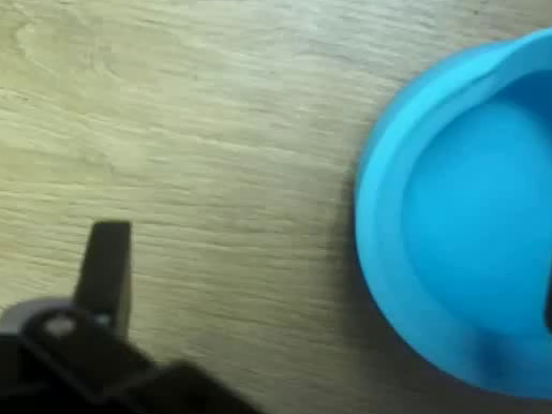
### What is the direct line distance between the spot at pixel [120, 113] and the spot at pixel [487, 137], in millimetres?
It's about 138 mm.

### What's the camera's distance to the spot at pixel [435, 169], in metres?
Estimated at 0.301 m.

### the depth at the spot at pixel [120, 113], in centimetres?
I'd say 30.7 cm.

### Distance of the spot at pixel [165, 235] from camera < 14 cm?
no

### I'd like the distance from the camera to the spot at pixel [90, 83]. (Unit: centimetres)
About 30.5 cm.

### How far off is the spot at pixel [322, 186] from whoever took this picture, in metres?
Depth: 0.307 m.

